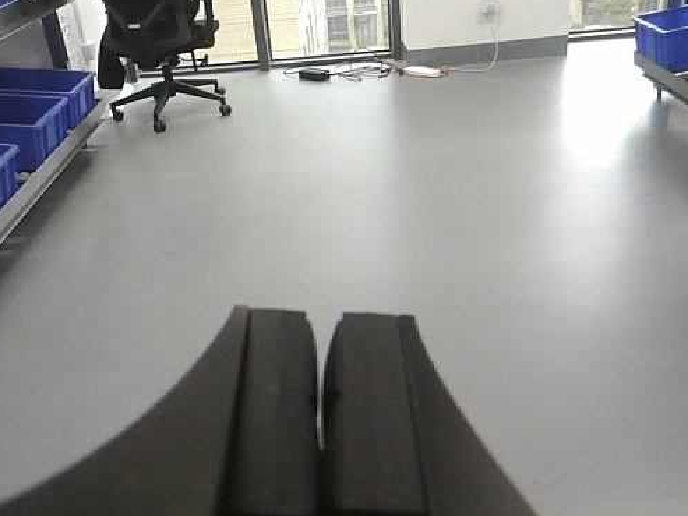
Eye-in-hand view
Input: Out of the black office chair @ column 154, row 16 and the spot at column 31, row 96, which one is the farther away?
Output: black office chair @ column 154, row 16
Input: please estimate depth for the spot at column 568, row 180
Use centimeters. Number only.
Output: 247.1
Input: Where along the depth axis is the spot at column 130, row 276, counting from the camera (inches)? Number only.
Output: 82.2
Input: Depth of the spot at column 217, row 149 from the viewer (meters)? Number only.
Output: 3.026
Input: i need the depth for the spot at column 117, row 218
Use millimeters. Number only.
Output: 2475
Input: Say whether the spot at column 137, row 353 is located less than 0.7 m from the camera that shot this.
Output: No
